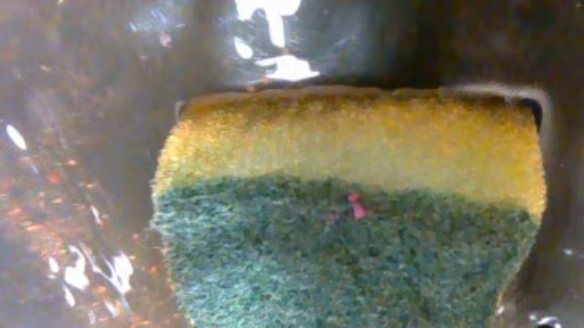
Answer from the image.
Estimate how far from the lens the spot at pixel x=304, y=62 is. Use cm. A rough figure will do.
9cm
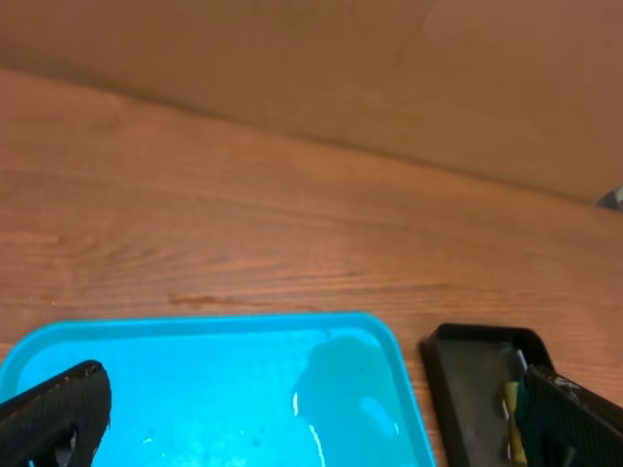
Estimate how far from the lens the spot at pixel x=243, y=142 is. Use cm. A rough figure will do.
64cm
